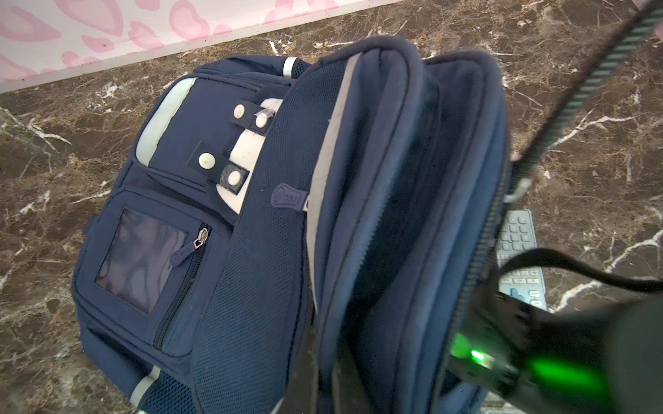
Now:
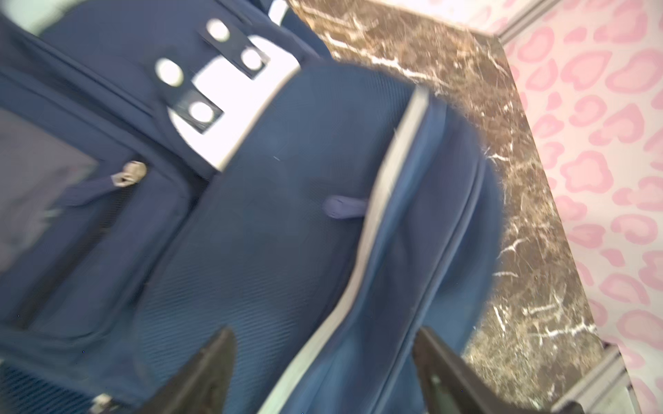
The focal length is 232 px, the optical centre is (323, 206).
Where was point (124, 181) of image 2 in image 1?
[199, 244]
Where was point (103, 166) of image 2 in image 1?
[187, 236]
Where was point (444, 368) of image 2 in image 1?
on the gripper
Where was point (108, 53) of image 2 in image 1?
[182, 158]
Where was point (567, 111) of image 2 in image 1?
out of view
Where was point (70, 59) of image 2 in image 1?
[163, 170]
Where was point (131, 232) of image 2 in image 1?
[206, 279]
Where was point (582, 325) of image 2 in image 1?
out of view
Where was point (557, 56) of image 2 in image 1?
out of view
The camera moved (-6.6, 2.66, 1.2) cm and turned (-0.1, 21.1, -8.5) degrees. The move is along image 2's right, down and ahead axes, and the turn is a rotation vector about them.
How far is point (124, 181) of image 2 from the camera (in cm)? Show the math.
Match in image 1: (199, 244)
Lens distortion: small
Corrected for the turn = (199, 244) rotated by (0.1, -21.1, 8.5) degrees = (48, 224)
Disparity in x = 48 − 124 = -76 px
Pixels from centre = 48 − 323 = -275 px
Depth = (focal length × move right − pixels from centre × move ahead) / disparity = (232 × (-6.6) − (-275) × 1.2) / (-76) = (-1531.2 − (-330)) / (-76) = -1201.2 / (-76) = 15.8 cm
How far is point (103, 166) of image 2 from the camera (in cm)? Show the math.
Match in image 1: (187, 236)
Lens distortion: small
Corrected for the turn = (187, 236) rotated by (0.1, -21.1, 8.5) degrees = (27, 211)
Disparity in x = 27 − 103 = -76 px
Pixels from centre = 27 − 323 = -296 px
Depth = (focal length × move right − pixels from centre × move ahead) / disparity = (232 × (-6.6) − (-296) × 1.2) / (-76) = (-1531.2 − (-355.2)) / (-76) = -1176 / (-76) = 15.5 cm
